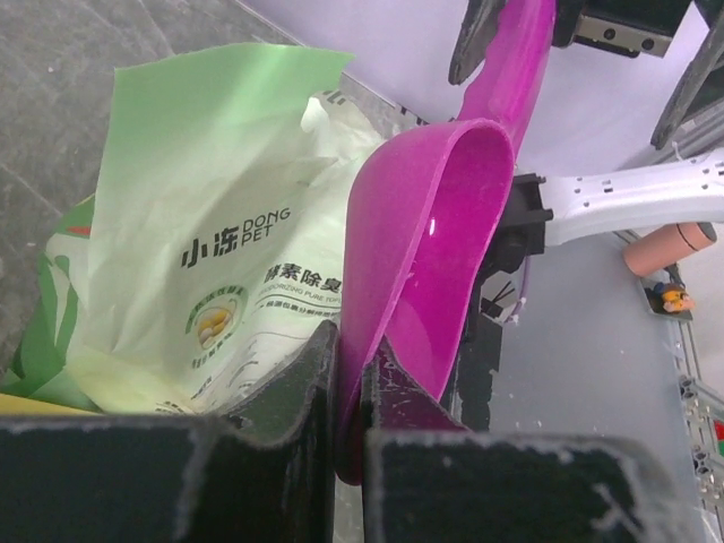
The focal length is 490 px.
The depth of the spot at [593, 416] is 62.6 cm.
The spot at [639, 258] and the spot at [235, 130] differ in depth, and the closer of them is the spot at [235, 130].
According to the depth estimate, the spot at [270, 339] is 32.3 cm from the camera.
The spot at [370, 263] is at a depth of 12.5 cm.
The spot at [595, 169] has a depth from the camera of 80.3 cm.
